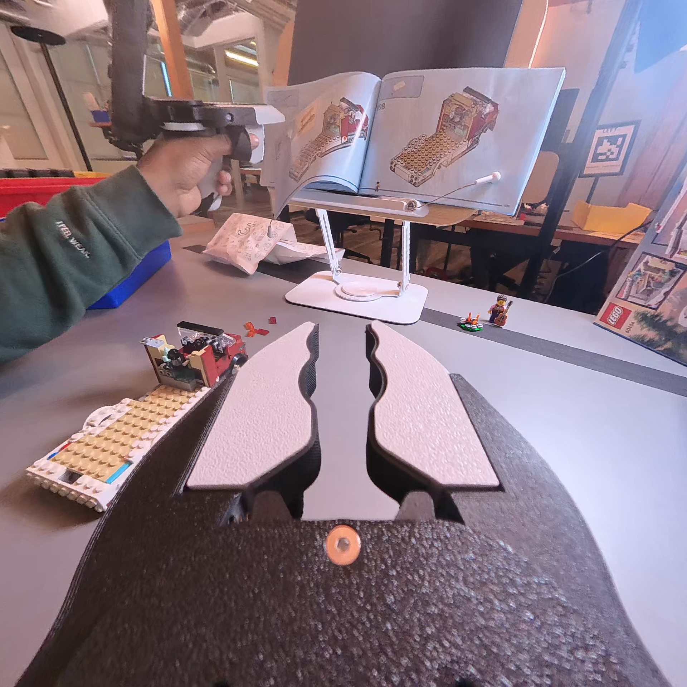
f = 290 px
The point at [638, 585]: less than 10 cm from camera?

no

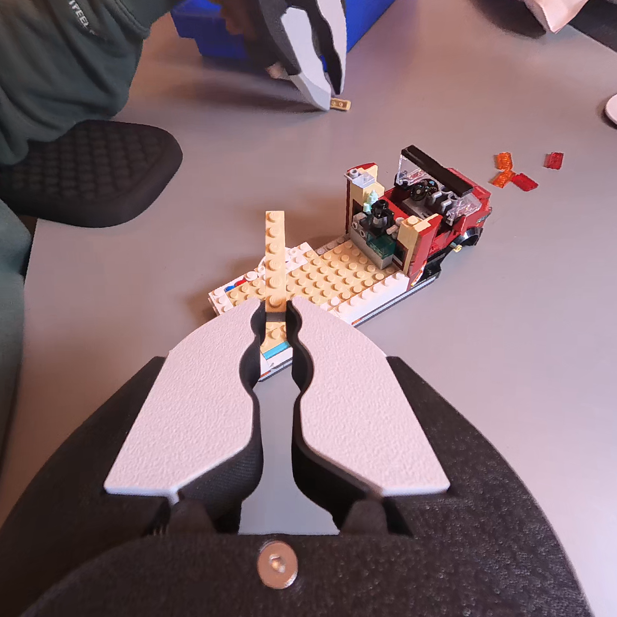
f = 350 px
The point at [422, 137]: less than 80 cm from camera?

yes

